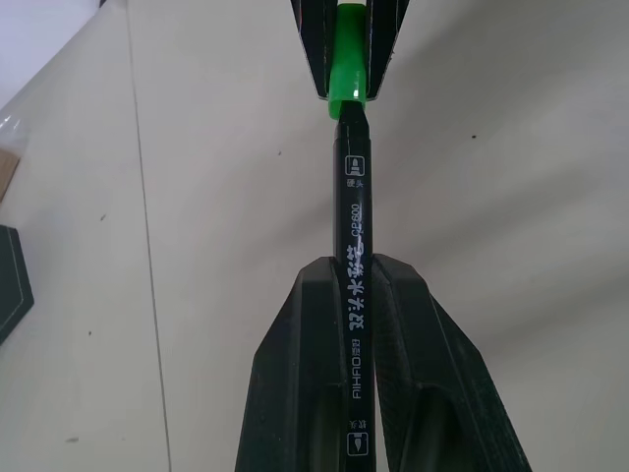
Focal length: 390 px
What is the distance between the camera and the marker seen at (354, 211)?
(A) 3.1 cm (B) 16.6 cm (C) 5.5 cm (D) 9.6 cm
(D) 9.6 cm
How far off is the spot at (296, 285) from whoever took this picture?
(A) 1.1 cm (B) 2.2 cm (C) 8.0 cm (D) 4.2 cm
(C) 8.0 cm
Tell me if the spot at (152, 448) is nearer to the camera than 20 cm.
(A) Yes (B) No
(B) No
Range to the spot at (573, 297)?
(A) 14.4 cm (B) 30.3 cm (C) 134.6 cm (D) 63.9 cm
(A) 14.4 cm
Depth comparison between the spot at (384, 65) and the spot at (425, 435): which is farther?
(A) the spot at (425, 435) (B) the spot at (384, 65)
(B) the spot at (384, 65)
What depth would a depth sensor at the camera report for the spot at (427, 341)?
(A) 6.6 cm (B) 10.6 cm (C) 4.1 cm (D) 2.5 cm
(A) 6.6 cm
